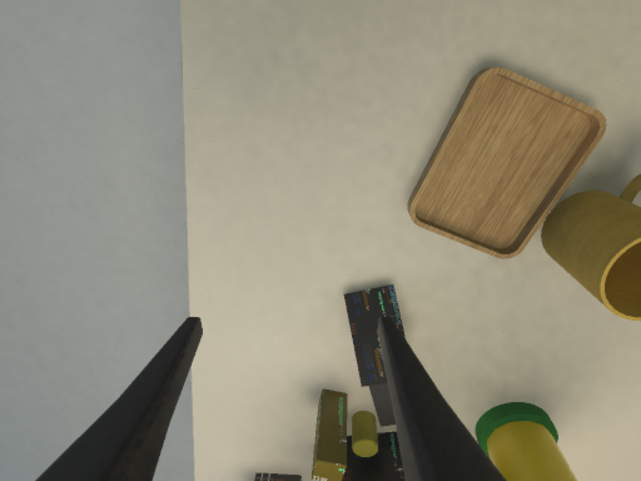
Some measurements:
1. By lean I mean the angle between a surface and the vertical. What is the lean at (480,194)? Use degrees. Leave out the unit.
90
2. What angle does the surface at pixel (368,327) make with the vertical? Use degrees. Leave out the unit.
55
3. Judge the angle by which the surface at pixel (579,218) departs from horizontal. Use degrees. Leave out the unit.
90
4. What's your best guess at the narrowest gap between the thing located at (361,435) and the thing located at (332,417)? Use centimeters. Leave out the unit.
1.5
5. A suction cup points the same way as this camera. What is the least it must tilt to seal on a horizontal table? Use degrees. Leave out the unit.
24
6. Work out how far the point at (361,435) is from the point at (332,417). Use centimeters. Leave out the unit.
4.6
